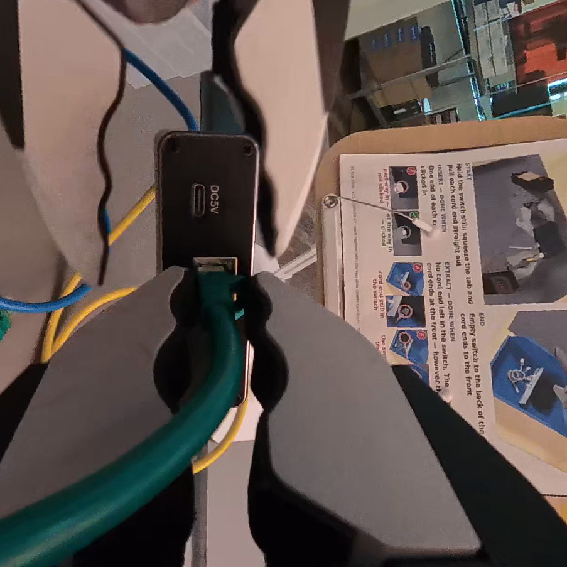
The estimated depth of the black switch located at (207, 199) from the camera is 5.5 inches.
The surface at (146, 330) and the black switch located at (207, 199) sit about 2.0 inches from each other.
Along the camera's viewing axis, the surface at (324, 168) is 18.5 inches out.
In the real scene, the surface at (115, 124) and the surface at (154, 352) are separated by 14.6 inches, point to point.
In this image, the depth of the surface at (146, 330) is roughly 4.0 inches.
